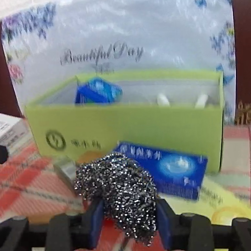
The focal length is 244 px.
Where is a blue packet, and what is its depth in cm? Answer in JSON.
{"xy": [98, 91], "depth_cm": 35.6}
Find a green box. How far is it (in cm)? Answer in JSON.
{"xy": [128, 126], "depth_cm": 29.3}
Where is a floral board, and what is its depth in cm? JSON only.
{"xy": [121, 41], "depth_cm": 40.1}
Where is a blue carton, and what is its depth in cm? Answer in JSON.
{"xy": [167, 170], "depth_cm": 25.2}
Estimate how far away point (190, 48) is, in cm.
36.9
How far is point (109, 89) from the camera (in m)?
0.369
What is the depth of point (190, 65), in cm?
38.3
